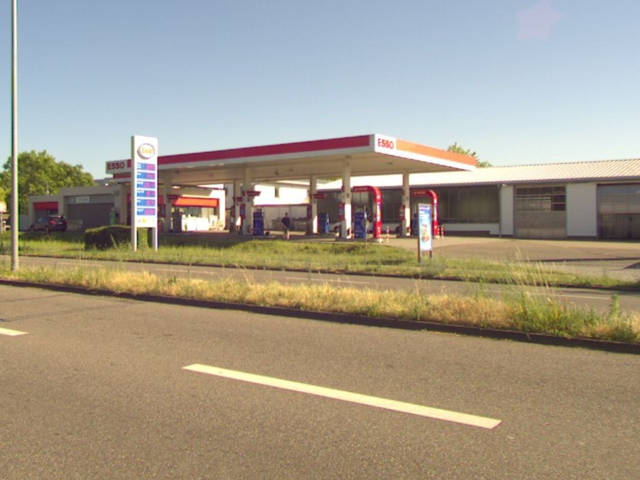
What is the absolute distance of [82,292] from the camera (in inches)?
509

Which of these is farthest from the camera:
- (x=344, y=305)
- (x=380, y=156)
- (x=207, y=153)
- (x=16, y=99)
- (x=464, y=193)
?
(x=464, y=193)

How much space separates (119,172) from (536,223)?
33504 mm

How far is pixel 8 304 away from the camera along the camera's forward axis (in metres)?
11.4

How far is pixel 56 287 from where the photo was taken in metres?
13.4

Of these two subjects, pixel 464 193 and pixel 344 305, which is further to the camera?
pixel 464 193

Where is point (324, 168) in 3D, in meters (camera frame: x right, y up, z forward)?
(0.16, 4.99, 48.90)

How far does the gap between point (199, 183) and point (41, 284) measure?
47703 mm

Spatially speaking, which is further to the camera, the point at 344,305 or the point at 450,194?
the point at 450,194

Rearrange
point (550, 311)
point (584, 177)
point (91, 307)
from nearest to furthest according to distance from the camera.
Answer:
point (550, 311), point (91, 307), point (584, 177)

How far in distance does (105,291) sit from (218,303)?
2945 millimetres

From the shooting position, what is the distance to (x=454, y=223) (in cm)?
6070

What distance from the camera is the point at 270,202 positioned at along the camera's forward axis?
78648 millimetres

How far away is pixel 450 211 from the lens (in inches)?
2393

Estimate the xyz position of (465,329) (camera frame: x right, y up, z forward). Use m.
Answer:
(1.79, -1.09, 9.00)

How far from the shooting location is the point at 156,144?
37707 millimetres

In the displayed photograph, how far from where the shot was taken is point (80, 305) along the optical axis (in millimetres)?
11375

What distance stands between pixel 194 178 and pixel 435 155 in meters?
21.0

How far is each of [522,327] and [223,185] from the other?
187ft

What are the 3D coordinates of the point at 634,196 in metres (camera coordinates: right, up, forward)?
(22.78, 3.24, 53.87)

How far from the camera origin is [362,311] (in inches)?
386

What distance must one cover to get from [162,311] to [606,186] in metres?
50.4

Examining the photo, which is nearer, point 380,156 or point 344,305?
point 344,305
